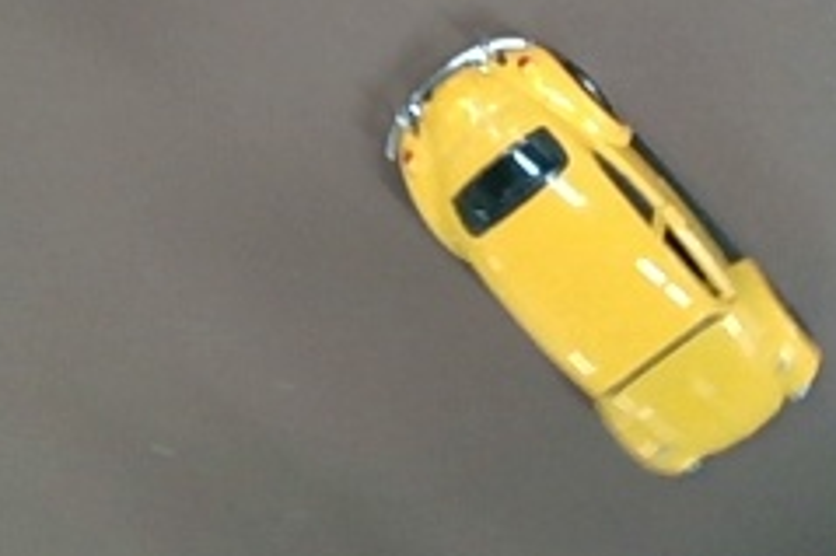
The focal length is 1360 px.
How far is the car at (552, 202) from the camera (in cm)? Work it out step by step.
Real size ≈ 9.9 cm
Edge pixels: (438, 75), (758, 431)
Apparent size = √((758 - 438)² + (431 - 75)²) = 479 px
Depth = focal length × real size / apparent size = 1360 × 9.9 / 479 = 28.1 cm
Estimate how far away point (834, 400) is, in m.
0.31
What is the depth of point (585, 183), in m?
0.26
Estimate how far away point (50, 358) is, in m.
0.33
